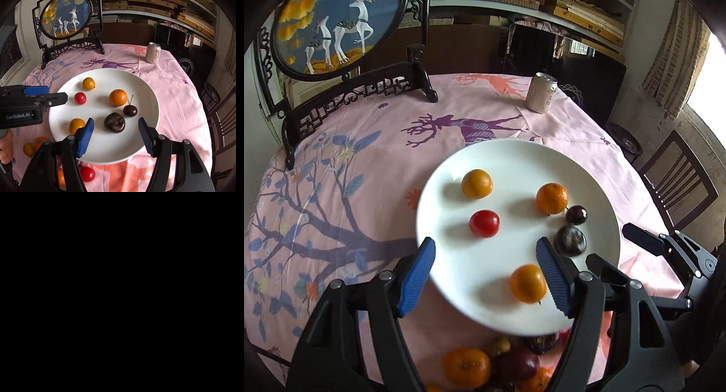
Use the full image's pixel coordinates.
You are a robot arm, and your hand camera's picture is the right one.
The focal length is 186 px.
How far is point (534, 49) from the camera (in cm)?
200.4
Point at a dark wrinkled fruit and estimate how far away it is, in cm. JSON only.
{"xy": [571, 241], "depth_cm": 18.9}
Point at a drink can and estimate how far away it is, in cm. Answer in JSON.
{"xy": [541, 93], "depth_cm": 36.5}
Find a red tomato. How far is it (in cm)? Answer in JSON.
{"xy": [484, 224], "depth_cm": 18.8}
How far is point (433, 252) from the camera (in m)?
0.114
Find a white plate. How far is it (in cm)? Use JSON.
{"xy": [509, 156], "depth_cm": 27.0}
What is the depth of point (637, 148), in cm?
99.7
